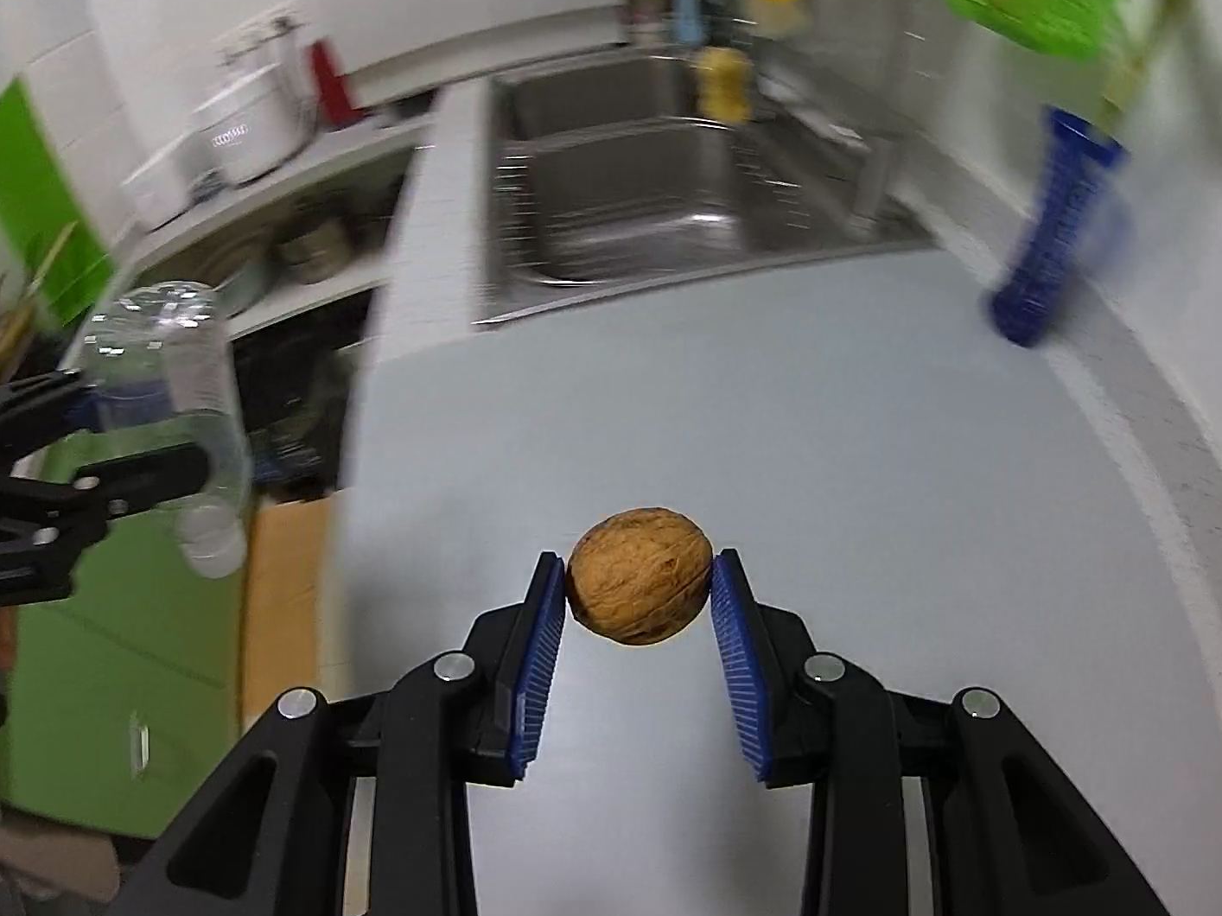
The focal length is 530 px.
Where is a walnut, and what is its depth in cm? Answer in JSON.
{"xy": [639, 585], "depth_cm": 11.3}
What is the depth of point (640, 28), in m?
0.826
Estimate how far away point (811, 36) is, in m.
0.539
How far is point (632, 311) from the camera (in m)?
0.371
